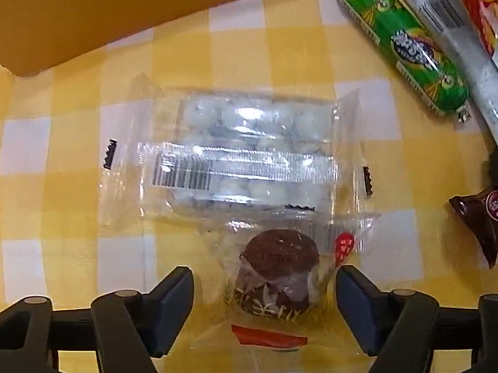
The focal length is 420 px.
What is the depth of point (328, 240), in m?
0.159
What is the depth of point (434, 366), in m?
0.155
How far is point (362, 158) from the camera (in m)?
0.182
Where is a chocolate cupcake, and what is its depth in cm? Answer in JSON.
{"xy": [278, 260], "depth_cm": 14.8}
